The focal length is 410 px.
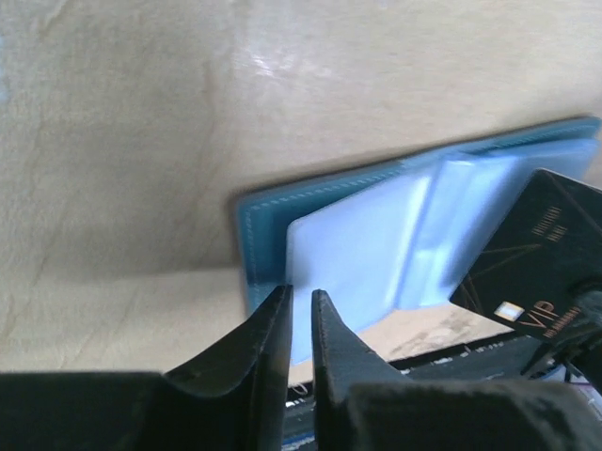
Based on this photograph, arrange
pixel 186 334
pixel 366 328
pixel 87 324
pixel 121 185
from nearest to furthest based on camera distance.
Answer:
pixel 121 185 < pixel 87 324 < pixel 186 334 < pixel 366 328

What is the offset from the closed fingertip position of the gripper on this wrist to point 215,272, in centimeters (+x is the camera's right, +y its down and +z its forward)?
(-3.1, -0.8, 0.1)

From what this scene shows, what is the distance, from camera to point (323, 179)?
0.13 metres

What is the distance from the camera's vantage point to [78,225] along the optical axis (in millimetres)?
115

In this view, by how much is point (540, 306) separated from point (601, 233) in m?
0.05

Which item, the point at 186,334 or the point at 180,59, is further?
the point at 186,334

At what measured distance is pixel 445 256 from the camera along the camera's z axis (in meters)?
0.19

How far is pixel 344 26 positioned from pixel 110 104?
6.0 centimetres

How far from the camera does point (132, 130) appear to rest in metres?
0.10

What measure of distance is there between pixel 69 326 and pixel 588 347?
501 mm

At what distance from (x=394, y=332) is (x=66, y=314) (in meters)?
0.18

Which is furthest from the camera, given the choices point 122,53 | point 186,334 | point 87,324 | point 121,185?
point 186,334

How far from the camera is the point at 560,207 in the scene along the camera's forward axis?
0.15 m

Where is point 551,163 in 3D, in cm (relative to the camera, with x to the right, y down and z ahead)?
(10.6, -2.6, 16.4)

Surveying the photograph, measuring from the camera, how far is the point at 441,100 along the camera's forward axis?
13.1 cm

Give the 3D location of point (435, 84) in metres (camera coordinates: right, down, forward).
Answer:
(0.043, -0.045, 0.126)

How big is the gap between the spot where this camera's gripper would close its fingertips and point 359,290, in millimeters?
42

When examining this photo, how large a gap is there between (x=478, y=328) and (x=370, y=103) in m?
0.25

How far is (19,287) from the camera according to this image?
12.2 centimetres

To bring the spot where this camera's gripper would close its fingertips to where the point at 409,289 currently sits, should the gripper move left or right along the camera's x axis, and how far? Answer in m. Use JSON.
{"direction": "right", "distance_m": 0.054}

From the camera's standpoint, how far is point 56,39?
84mm

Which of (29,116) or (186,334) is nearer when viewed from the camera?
(29,116)

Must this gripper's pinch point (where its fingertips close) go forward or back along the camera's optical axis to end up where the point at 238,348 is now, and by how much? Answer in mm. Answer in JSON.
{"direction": "back", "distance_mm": 60}

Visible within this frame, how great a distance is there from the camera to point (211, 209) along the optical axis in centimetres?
12.8

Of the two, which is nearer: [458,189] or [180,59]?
[180,59]

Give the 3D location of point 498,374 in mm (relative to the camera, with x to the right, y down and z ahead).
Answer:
(202, 153, 399)
